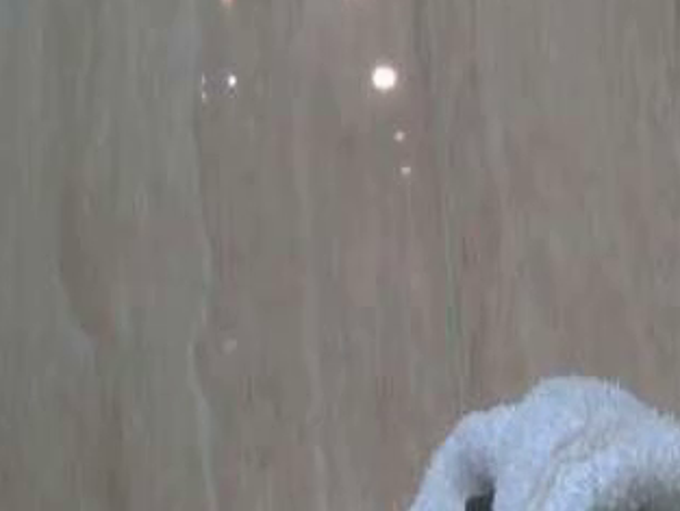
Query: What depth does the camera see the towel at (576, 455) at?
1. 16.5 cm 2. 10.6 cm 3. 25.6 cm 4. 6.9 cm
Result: 1
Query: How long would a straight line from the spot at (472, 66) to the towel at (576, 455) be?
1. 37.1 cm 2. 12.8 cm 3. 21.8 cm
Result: 2
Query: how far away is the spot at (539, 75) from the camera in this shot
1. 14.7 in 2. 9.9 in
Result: 2
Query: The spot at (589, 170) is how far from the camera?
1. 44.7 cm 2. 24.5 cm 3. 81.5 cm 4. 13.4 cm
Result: 2
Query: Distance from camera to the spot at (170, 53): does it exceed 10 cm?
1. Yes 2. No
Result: 1
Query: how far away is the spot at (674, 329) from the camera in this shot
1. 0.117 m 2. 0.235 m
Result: 2
